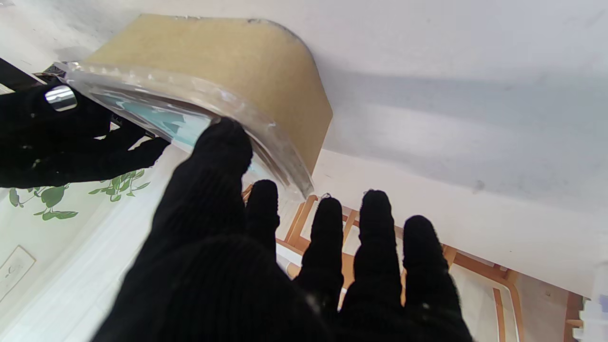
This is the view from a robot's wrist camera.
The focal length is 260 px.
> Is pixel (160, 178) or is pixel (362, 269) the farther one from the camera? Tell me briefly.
Measured from the camera, the farther of pixel (160, 178) and pixel (362, 269) is pixel (160, 178).
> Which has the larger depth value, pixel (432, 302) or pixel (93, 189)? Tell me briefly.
Of the pair pixel (432, 302) and pixel (93, 189), the one farther out is pixel (93, 189).
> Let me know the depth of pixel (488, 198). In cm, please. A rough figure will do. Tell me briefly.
The distance between the lens and pixel (488, 198) is 19 cm.
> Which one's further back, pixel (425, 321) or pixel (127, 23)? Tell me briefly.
Ranking pixel (425, 321) and pixel (127, 23) by depth, the farther comes out as pixel (127, 23).
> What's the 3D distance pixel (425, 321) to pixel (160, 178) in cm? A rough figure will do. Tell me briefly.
The actual distance between pixel (425, 321) and pixel (160, 178) is close to 74 cm.
